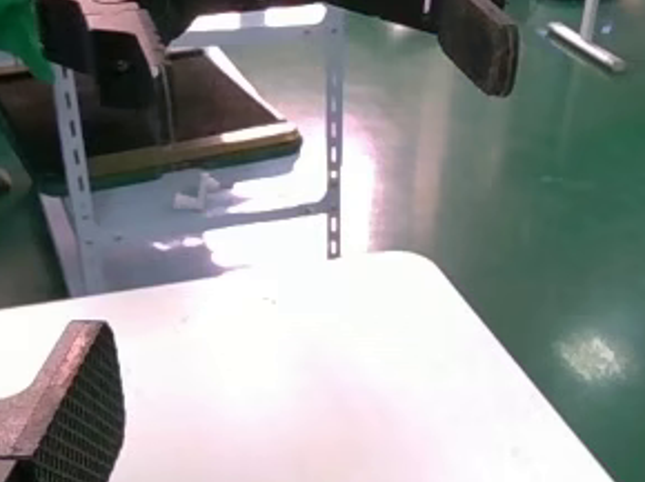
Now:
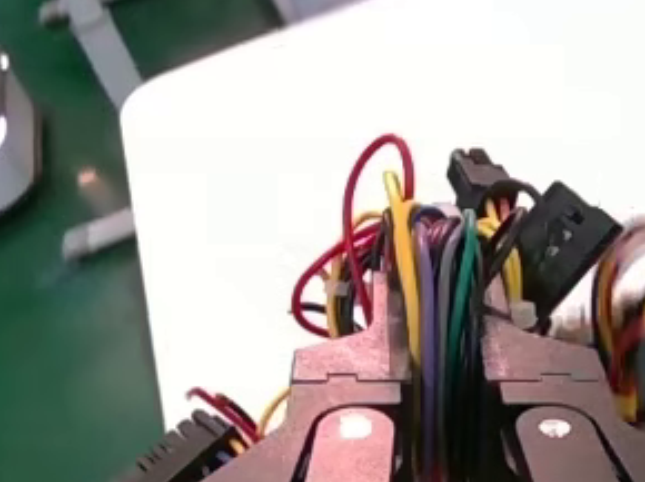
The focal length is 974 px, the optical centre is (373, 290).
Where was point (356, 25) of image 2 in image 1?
[147, 307]
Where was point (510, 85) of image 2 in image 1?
[271, 387]
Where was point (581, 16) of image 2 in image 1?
[335, 340]
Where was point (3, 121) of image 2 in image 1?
out of view
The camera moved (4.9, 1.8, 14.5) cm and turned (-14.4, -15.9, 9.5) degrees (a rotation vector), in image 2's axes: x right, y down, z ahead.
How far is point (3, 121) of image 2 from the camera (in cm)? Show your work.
Match in image 1: out of view, so can't triangulate
Depth ≈ 196.1 cm
